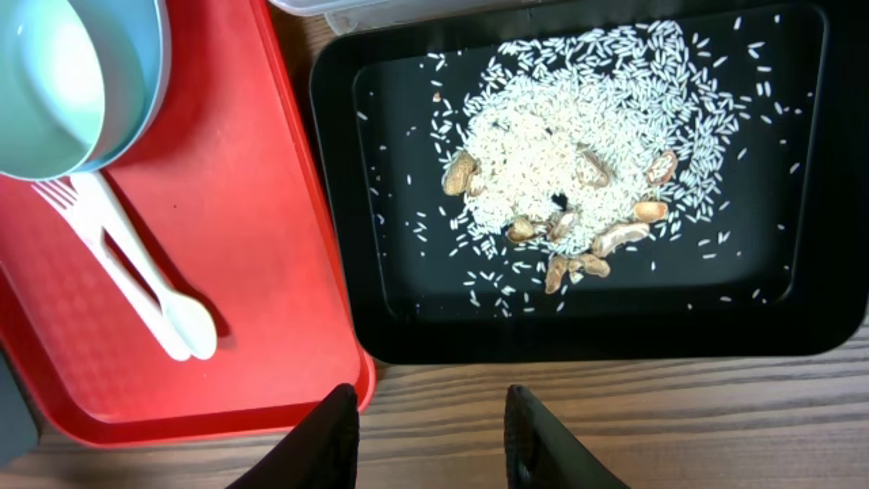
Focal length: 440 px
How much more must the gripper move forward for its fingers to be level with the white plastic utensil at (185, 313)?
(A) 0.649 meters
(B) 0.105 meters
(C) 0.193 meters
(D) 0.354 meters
(C) 0.193 meters
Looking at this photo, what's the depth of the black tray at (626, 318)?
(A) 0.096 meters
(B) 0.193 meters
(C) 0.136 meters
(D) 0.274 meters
(D) 0.274 meters
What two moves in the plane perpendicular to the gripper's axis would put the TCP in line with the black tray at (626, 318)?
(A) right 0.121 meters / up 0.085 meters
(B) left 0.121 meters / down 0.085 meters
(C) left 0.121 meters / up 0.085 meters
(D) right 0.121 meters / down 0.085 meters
(D) right 0.121 meters / down 0.085 meters
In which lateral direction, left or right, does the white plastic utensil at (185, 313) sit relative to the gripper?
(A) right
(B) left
(B) left
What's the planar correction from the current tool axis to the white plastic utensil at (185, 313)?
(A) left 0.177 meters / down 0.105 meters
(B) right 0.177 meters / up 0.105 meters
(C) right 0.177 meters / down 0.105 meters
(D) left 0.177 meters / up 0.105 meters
(A) left 0.177 meters / down 0.105 meters
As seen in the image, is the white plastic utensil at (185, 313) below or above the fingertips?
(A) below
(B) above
(B) above
